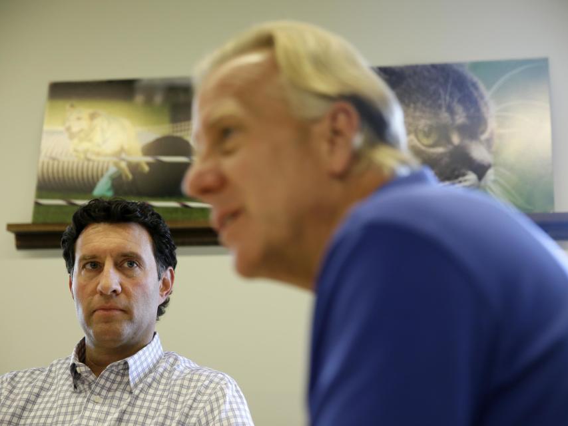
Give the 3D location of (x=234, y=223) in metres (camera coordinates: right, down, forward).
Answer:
(-0.05, 0.01, 0.77)

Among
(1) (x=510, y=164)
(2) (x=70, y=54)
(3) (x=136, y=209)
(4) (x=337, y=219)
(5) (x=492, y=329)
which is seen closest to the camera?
(5) (x=492, y=329)

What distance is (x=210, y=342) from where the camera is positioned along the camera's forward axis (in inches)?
118

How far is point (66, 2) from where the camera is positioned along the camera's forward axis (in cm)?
356

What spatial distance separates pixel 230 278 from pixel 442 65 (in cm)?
130

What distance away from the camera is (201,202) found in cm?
305

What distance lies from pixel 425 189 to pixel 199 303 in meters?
2.48

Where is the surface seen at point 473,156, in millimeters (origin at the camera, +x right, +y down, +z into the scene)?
(786, -233, 2950)

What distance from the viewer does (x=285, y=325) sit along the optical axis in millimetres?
2957

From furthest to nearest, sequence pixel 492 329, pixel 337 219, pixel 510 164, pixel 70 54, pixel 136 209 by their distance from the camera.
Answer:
pixel 70 54
pixel 510 164
pixel 136 209
pixel 337 219
pixel 492 329

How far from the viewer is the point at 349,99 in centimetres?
76

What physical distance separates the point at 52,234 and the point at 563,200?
84.8 inches

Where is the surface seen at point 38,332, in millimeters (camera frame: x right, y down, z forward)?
(-1059, 515, 3109)

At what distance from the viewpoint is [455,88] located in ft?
10.0

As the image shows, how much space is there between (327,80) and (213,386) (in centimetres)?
150

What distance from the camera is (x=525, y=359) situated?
1.81ft

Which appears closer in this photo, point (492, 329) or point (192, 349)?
point (492, 329)

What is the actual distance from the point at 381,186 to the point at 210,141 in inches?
7.9

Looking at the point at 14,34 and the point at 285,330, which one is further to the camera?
the point at 14,34

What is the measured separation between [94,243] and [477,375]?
1.90 metres

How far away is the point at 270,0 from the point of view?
11.0 feet

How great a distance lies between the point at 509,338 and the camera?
1.79 feet
